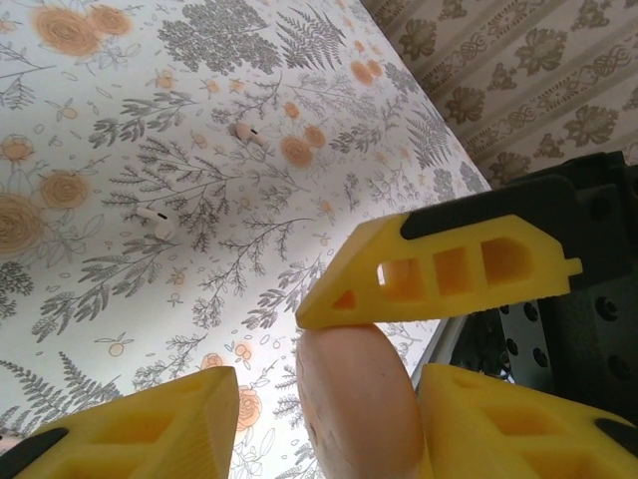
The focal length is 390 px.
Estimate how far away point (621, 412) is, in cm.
10.4
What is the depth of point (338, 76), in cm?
51.8
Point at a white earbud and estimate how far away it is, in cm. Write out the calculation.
Position in the image: (164, 232)
Opposite edges: (142, 207), (172, 237)
Size in the image = sqrt((172 - 142)^2 + (237 - 207)^2) = 42 px
Actual size: about 3.0 cm
Distance from the camera = focal length * actual size / size in the image = 390 * 3.0 / 42 = 27.9 cm
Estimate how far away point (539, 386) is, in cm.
13.5
